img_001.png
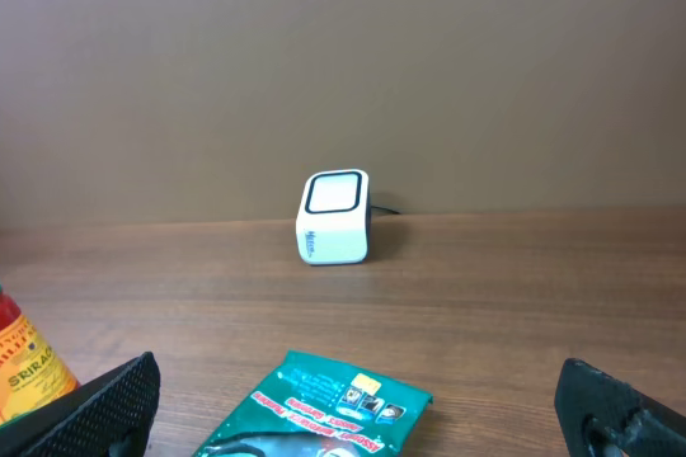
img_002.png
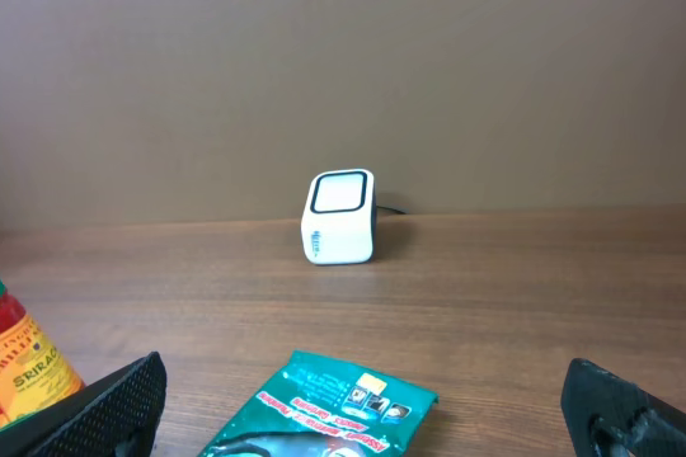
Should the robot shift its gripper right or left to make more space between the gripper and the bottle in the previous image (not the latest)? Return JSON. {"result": "right"}
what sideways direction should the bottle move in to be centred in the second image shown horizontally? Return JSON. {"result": "right"}
